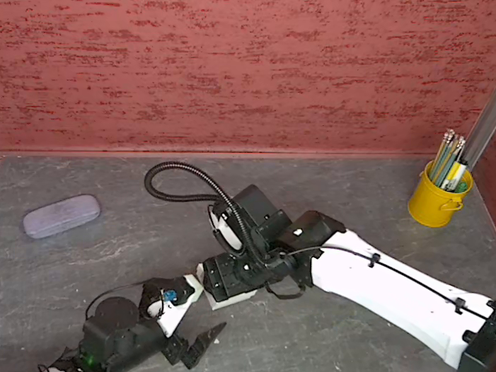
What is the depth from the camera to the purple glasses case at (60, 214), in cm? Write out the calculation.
Physical size ≈ 17.1 cm
Edges: (21, 227), (100, 202)
Size in the image = sqrt((100 - 21)^2 + (227 - 202)^2) = 83 px
Focal length ≈ 510 px
Distance = focal length * physical size / size in the image = 510 * 17.1 / 83 = 105.1 cm
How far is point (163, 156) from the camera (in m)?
1.271
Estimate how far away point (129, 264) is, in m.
1.049
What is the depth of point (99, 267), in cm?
103.9
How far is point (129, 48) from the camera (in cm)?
103.8
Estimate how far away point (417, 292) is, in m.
0.515
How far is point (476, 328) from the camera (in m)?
0.474
